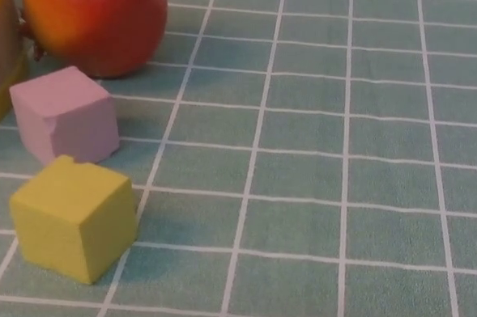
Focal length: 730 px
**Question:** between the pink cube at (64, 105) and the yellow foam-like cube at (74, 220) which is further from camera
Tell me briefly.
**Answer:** The pink cube sits farther back.

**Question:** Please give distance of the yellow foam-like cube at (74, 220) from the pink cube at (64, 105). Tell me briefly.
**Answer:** 8.4 centimetres

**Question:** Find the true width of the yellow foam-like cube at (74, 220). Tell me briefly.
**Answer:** About 5.4 centimetres, judging by the image.

